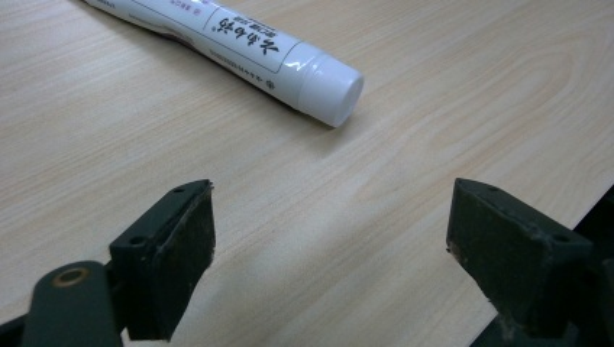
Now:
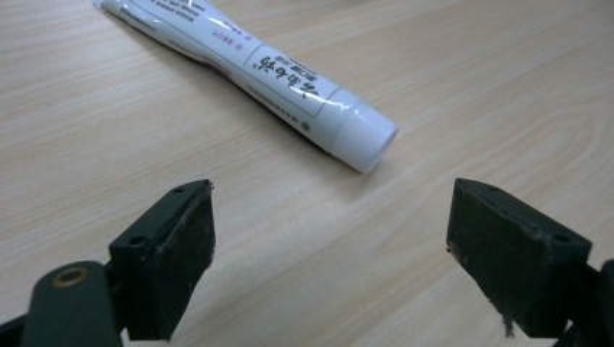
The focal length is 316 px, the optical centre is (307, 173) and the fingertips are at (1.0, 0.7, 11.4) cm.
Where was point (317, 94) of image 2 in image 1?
[277, 49]
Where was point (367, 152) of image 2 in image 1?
[331, 102]
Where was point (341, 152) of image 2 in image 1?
[307, 106]
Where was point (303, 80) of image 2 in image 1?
[262, 37]
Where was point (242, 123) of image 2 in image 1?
[210, 91]
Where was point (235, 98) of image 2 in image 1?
[200, 66]
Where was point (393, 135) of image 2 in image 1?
[357, 83]
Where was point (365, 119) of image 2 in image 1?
[326, 69]
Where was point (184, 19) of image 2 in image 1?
out of view
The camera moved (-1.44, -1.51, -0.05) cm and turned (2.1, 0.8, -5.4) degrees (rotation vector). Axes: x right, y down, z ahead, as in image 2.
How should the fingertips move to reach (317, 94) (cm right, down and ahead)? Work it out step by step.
Same point in image 1: (277, 49)
Lens distortion: small
Corrected for the turn = (277, 49) rotated by (-2.1, -0.8, 5.4) degrees = (284, 60)
Disparity in y = 60 - 94 = -34 px
Pixels from centre = 60 - 173 = -113 px
Depth = (focal length · move down - pixels from centre · move ahead) / disparity = (316 · (-1.51) - (-113) · (-0.05)) / (-34) = (-477.16 - 5.65) / (-34) = -482.81 / (-34) = 14.2 cm
Right of the camera = (x - centre x) · depth / focal length = (317 - 307) · 14.2 / 316 = 0.4 cm
Down from the camera = (y - centre y) · depth / focal length = (94 - 173) · 14.2 / 316 = -3.5 cm
From the fingertips = (right, down, depth) - fingertips = (0.4, -3.5, 14.2) - (1.0, 0.7, 11.4) = (-0.6, -4.2, 2.8) cm
Would the fingertips close on that exact spot? no
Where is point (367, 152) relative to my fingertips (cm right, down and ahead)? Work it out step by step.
Same point in image 1: (331, 102)
Lens distortion: small
Corrected for the turn = (331, 102) rotated by (-2.1, -0.8, 5.4) degrees = (332, 116)
Disparity in y = 116 - 152 = -36 px
Pixels from centre = 116 - 173 = -57 px
Depth = (focal length · move down - pixels from centre · move ahead) / disparity = (316 · (-1.51) - (-57) · (-0.05)) / (-36) = (-477.16 - 2.85) / (-36) = -480.01 / (-36) = 13.3 cm
Right of the camera = (x - centre x) · depth / focal length = (367 - 307) · 13.3 / 316 = 2.5 cm
Down from the camera = (y - centre y) · depth / focal length = (152 - 173) · 13.3 / 316 = -0.9 cm
From the fingertips = (right, down, depth) - fingertips = (2.5, -0.9, 13.3) - (1.0, 0.7, 11.4) = (1.5, -1.6, 1.9) cm
Would the fingertips close on that exact spot? no
